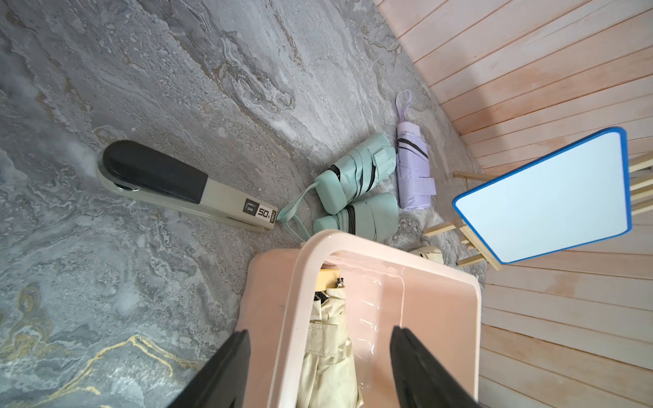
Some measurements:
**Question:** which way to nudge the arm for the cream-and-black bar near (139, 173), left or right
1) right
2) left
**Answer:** 2

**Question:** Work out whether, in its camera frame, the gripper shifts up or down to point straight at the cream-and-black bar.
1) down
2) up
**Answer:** 2

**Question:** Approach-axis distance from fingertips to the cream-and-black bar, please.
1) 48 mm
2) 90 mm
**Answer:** 2

